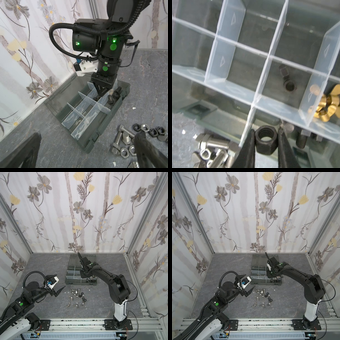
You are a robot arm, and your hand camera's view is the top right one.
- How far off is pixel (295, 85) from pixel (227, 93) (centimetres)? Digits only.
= 10.6
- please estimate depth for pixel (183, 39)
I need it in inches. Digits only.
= 6.6
